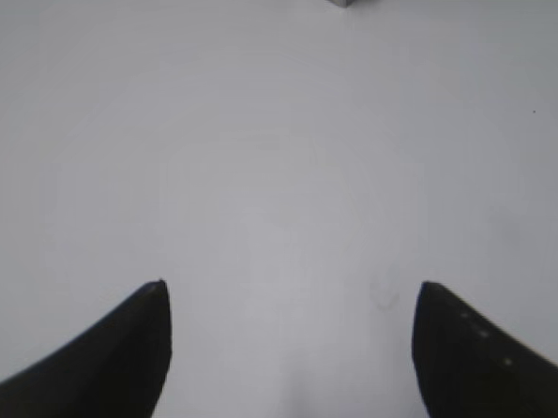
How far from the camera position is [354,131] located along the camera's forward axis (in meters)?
0.387

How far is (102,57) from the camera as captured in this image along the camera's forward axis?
44.8 cm

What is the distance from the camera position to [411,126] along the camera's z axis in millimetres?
384

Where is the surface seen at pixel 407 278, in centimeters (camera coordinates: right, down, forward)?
(9.2, 5.0, 33.4)

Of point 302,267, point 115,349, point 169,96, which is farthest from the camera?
point 169,96

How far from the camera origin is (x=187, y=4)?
0.465m

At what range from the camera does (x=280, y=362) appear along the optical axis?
320 mm

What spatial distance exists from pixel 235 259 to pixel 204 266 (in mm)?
24

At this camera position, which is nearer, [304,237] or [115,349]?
[115,349]

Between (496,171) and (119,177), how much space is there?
0.307 m

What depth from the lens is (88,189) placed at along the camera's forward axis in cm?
39.1

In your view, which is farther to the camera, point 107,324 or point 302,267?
point 302,267

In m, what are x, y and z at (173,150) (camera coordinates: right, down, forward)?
(-0.092, -0.051, 0.398)

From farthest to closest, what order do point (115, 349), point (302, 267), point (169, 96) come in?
point (169, 96) → point (302, 267) → point (115, 349)

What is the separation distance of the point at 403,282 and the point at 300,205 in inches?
3.80

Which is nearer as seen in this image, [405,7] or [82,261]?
[82,261]

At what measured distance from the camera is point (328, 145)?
38.4 centimetres

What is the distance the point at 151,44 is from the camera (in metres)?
0.449

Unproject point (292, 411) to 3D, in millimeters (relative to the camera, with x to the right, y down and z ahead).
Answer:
(9, 131, 306)

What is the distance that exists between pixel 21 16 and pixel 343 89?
35.0cm

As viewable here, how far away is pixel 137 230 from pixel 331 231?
0.507 feet

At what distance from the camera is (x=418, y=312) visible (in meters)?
0.116

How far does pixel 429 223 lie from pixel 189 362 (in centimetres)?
20.1
